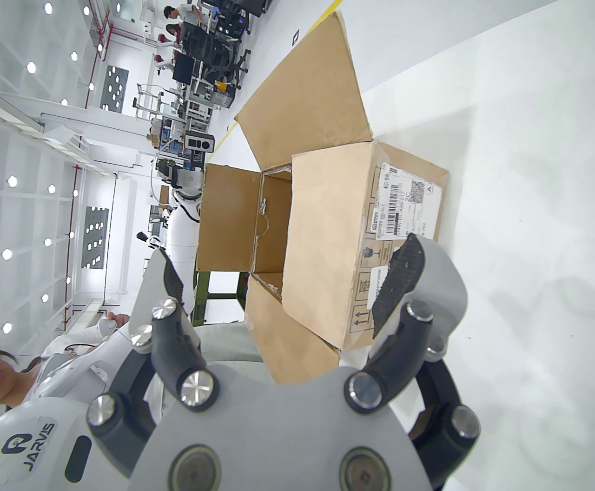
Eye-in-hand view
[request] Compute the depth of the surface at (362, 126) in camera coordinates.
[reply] Looks like 222 millimeters.
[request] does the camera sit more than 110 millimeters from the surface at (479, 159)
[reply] Yes.
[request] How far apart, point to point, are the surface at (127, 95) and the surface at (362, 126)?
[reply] I get 7468 millimeters.
